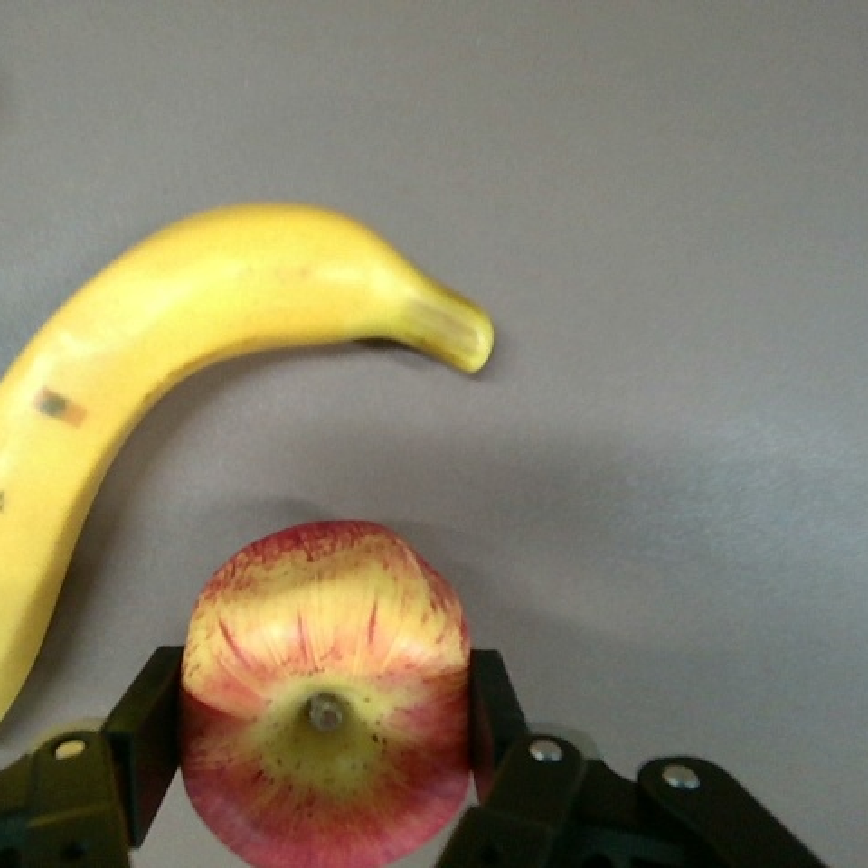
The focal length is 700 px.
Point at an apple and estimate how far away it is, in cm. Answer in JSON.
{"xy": [326, 668], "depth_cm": 13.8}
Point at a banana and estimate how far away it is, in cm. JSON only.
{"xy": [230, 281], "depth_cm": 17.1}
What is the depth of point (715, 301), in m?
0.207
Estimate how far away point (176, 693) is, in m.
0.148
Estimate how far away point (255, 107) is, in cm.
20.4
